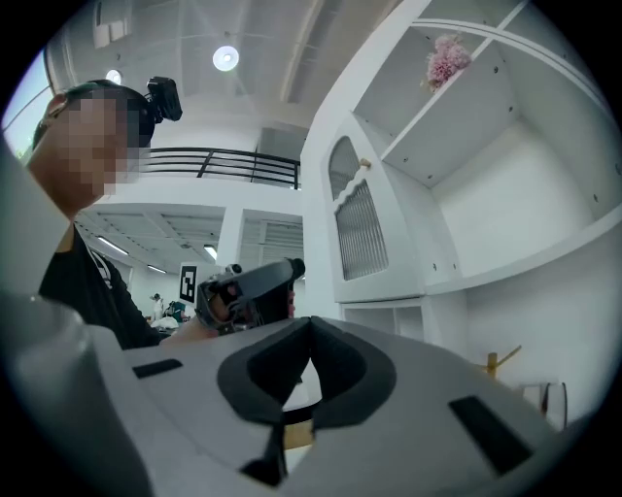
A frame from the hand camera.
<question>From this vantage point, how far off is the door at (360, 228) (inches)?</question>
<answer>The door at (360, 228) sits about 14.8 in away.</answer>
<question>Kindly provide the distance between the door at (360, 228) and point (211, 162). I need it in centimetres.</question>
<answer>It's about 281.2 cm.</answer>
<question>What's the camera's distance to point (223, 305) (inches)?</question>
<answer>It's roughly 6.5 in from the lens.</answer>
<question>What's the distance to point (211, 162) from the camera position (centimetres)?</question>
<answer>Around 201.4 cm.</answer>
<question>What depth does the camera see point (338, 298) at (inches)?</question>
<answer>Around 17.1 in.</answer>
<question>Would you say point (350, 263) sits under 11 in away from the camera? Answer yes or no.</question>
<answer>No</answer>
